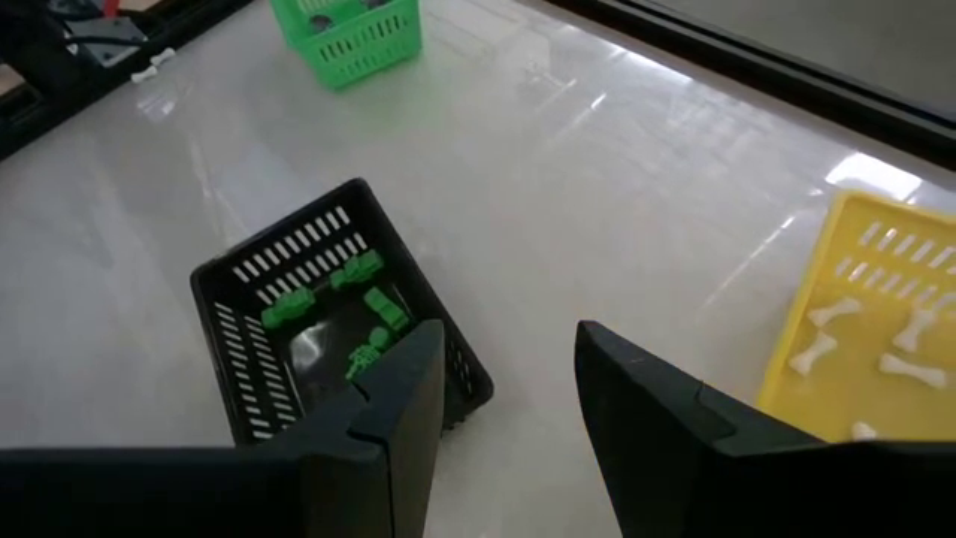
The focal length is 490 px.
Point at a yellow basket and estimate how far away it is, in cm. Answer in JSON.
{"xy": [885, 260], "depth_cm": 23.0}
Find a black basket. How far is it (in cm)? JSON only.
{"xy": [271, 387], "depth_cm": 26.0}
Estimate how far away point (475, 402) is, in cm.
20.8
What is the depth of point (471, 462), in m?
0.245
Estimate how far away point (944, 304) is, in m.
0.228
